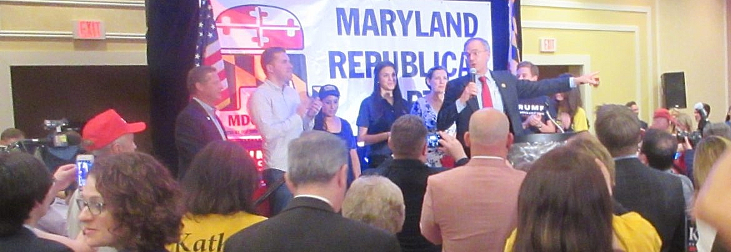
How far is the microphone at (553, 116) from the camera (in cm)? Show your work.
Edge pixels: (549, 99), (560, 133)
Physical size across the line of sight ≈ 25.3 cm
Size in pixels = √((560 - 549)² + (133 - 99)²) = 36 px
Focal length ≈ 750 px
Distance from the camera = focal length · physical size / size in pixels = 750 · 25.3 / 36 = 527.1 cm
